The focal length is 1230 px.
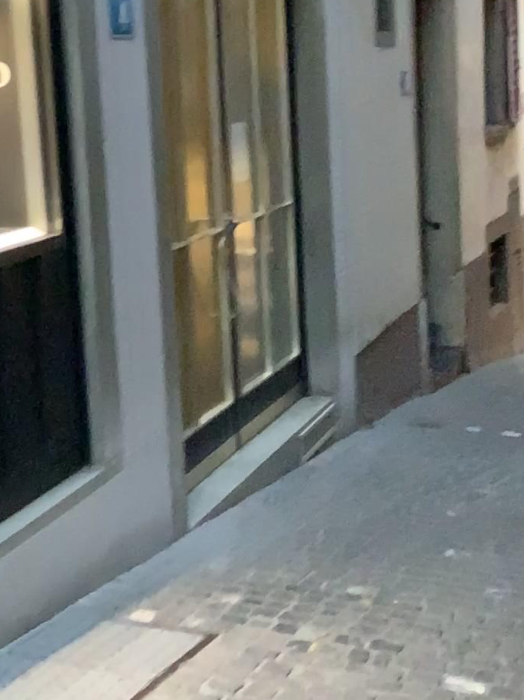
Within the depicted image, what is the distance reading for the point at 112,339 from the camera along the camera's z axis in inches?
177

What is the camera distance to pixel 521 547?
509cm

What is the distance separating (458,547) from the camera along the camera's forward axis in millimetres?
5041

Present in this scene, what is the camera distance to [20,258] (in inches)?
156

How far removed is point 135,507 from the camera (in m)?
4.74

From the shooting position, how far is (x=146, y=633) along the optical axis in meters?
4.00

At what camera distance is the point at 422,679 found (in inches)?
145

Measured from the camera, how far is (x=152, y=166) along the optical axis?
15.4ft
